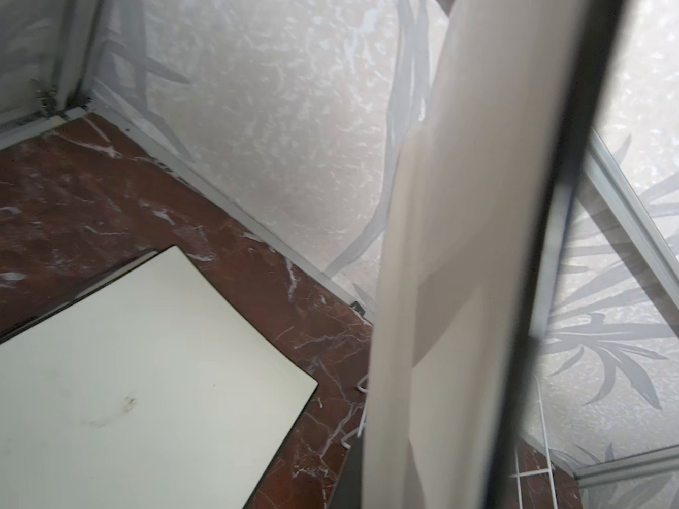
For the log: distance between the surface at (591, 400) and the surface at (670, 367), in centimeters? about 15.5 cm
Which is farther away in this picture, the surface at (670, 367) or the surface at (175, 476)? the surface at (670, 367)
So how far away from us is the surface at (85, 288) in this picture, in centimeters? about 34.2 cm
